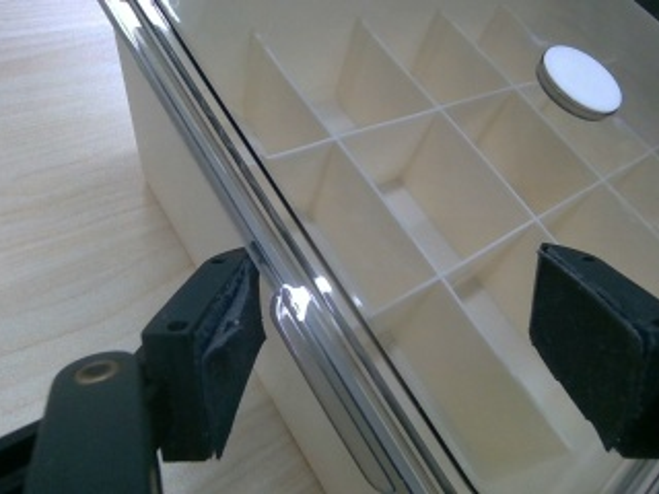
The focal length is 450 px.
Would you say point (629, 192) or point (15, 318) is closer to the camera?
point (15, 318)

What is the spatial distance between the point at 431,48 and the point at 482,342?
18.2 cm

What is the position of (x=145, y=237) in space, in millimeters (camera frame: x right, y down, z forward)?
(-72, -4, 179)

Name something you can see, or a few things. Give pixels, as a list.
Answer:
- compartment box (314, 225)

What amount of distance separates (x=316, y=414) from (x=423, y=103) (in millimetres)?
147

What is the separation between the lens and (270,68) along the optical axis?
181mm

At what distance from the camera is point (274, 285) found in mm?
79

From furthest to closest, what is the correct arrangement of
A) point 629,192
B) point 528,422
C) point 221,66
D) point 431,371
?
point 629,192 → point 221,66 → point 431,371 → point 528,422

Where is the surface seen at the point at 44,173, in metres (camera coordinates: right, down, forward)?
(-0.112, -0.029, 0.182)

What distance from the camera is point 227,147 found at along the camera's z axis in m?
0.090

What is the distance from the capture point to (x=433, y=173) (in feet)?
0.686

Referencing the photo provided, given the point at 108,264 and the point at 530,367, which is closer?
the point at 108,264

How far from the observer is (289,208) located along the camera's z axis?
85 millimetres

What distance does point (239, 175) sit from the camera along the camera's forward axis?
8.7 centimetres

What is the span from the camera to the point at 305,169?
0.167 metres

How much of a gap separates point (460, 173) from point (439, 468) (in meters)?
0.152

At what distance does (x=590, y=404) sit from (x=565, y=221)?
0.545 ft

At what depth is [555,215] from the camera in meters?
0.192
